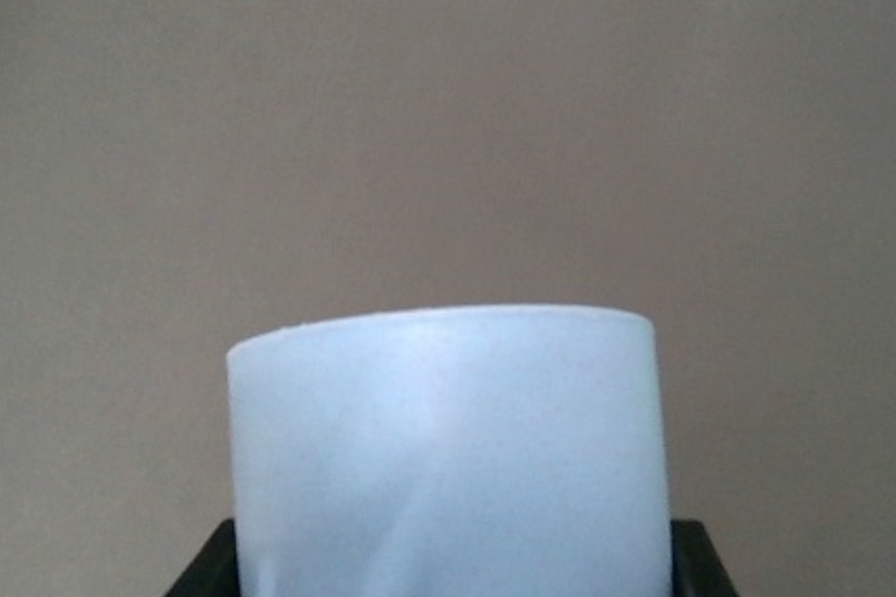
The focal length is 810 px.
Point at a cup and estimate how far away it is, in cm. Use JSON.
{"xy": [456, 537], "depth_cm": 10.5}
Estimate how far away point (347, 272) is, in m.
0.506
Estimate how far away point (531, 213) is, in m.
0.504
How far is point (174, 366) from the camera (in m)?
0.513
